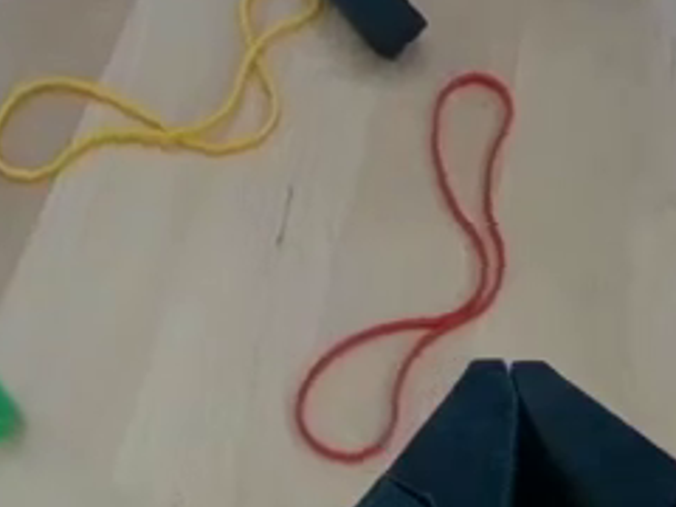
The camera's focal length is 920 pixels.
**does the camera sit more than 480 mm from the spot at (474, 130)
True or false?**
False.

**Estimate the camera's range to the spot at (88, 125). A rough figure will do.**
306 mm.

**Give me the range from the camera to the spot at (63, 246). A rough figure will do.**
285 mm.

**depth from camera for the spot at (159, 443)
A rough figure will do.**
259 mm.

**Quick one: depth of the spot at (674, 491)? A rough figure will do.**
70 mm.

